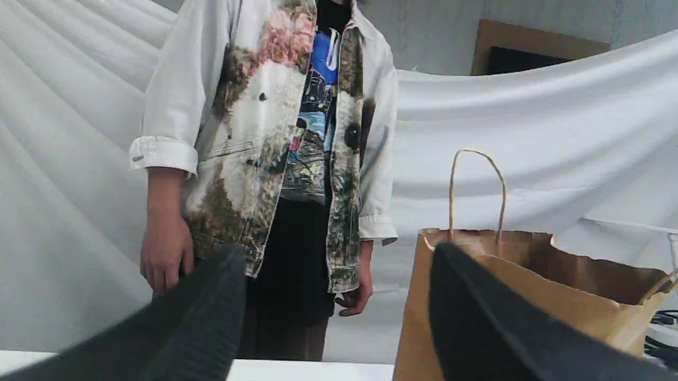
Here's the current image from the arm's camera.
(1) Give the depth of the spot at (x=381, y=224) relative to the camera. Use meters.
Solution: approximately 0.955 m
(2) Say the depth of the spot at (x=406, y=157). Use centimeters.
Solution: approximately 119.9 cm
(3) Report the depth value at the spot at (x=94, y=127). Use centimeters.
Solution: approximately 102.7 cm
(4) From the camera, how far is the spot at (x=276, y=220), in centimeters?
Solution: approximately 84.1 cm
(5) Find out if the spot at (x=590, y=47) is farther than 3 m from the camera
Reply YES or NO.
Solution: NO
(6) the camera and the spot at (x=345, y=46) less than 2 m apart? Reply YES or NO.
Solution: YES
